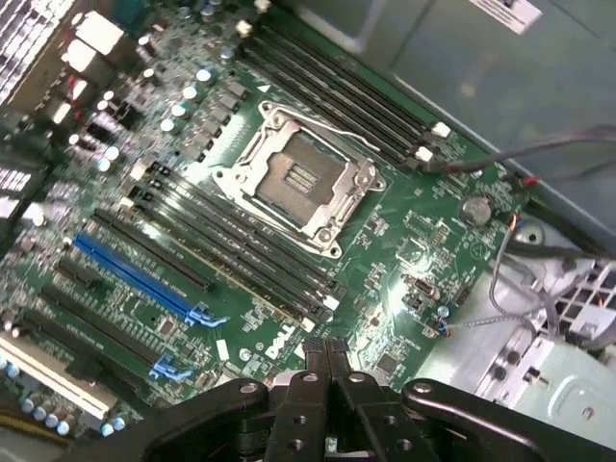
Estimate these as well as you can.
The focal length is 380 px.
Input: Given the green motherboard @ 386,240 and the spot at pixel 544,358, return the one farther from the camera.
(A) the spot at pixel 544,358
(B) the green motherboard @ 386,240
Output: B
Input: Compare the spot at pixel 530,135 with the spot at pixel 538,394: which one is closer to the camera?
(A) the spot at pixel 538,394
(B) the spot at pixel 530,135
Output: A
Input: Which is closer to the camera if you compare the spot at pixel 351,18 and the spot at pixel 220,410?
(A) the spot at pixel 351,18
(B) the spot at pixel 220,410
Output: B
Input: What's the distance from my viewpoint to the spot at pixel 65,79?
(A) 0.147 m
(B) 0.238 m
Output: B
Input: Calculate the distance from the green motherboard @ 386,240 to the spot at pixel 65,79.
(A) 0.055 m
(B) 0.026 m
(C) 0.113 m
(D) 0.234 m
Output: D
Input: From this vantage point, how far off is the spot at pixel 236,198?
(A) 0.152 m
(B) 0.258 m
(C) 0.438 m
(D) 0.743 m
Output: B
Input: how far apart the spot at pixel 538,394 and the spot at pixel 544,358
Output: 0.018 m
